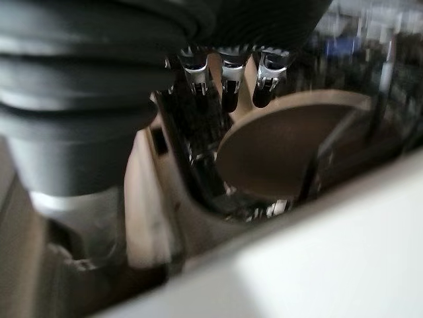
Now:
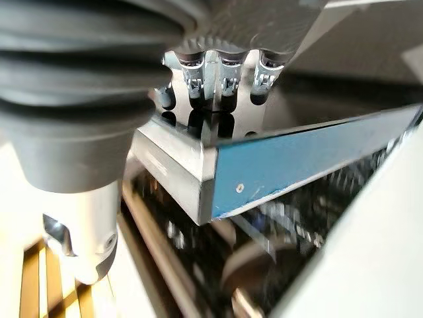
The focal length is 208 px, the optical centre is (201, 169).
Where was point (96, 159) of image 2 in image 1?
on the gripper
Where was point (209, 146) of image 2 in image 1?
moved
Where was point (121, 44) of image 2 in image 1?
on the gripper
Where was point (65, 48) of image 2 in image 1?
on the gripper
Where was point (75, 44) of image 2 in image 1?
on the gripper
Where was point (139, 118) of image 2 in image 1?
on the gripper
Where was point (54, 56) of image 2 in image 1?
on the gripper
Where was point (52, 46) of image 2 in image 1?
on the gripper
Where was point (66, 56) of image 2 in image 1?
on the gripper
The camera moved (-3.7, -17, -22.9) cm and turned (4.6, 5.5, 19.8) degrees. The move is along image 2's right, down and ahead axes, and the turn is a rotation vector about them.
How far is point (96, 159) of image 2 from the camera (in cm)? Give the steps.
Same point in image 1: it moves with the camera, so can't triangulate
Estimated depth ≈ 6.7 cm
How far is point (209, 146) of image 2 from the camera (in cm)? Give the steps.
Same point in image 1: it moved, so can't triangulate
Estimated depth ≈ 10.0 cm
